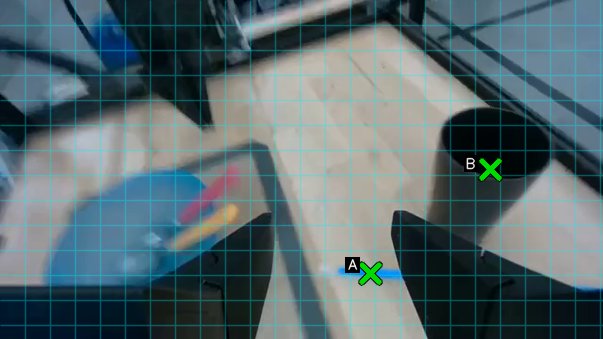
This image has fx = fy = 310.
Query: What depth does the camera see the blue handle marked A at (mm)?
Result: 305mm
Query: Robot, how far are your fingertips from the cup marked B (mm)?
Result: 237mm
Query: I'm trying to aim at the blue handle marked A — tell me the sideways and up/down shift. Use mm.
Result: right 57mm, then down 147mm
